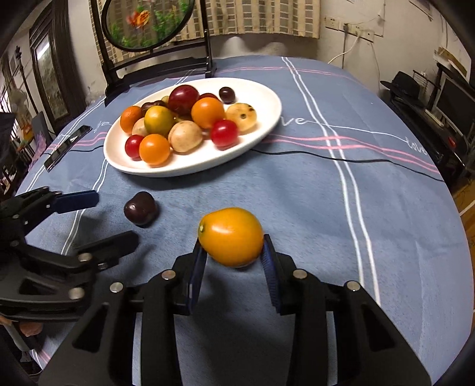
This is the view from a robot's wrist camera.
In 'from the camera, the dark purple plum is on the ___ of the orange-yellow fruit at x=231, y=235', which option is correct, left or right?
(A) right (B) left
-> B
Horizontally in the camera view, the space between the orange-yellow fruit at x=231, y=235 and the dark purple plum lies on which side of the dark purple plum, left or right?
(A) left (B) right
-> B
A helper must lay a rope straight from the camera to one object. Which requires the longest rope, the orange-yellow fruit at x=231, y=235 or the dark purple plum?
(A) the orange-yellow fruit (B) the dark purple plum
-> B
